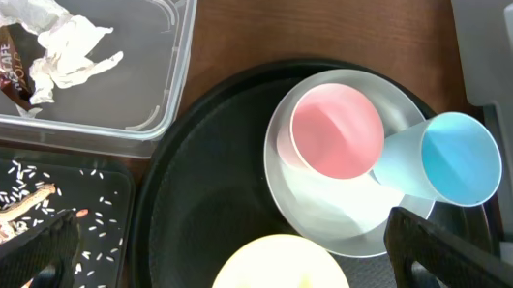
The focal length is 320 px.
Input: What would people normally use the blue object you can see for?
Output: It is a cup, normally used for holding drinks.
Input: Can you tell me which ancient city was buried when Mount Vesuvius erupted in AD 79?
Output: Pompeii was buried by that eruption, along with nearby towns such as Herculaneum.
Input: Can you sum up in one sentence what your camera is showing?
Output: My camera looks down at a pink cup and a blue cup lying on a white plate on a round black surface, with a pale yellow item below them, a clear bin holding crumpled white paper at the top left, and a black tray with scattered bits at the bottom left.
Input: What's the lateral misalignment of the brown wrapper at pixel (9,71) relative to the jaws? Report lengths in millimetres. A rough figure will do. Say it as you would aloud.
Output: Left: one hundred ninety-seven millimetres.
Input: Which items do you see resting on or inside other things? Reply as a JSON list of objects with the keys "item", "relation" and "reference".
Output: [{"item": "pink cup", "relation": "on", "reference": "white plate"}, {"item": "blue cup", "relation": "on", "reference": "white plate"}, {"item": "white plate", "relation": "on", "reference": "round black surface"}, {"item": "crumpled white paper", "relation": "in", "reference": "clear plastic bin"}]
